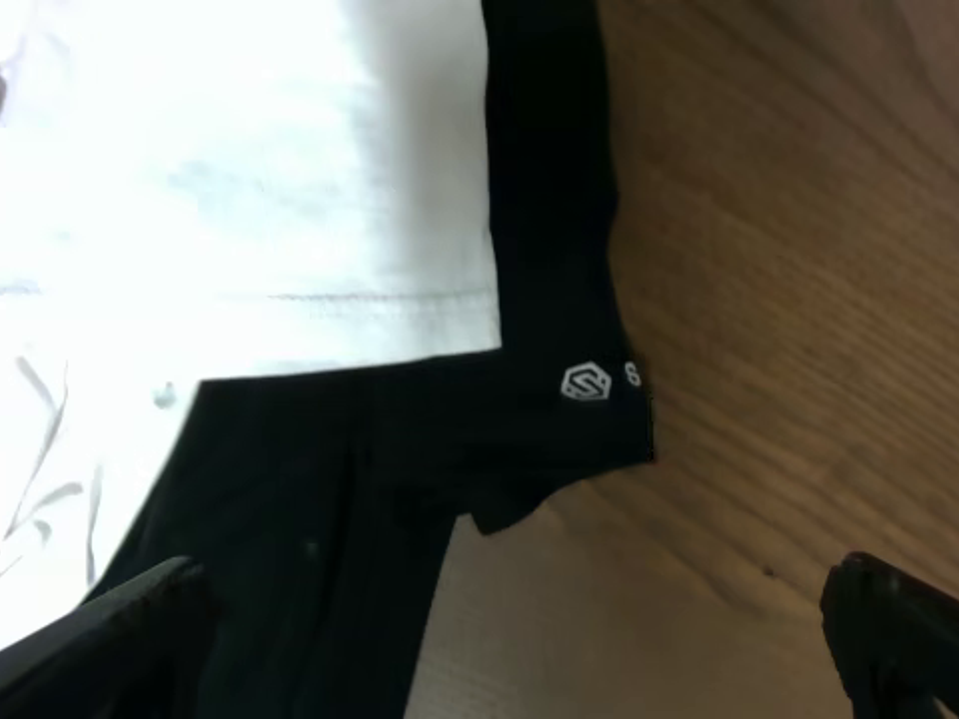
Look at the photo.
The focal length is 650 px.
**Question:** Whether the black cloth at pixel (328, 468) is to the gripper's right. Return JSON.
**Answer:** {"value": false}

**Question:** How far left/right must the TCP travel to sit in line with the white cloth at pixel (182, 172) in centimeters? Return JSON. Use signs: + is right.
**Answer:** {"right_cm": -11}

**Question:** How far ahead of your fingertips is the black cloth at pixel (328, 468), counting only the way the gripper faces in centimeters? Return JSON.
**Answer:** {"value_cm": 11}

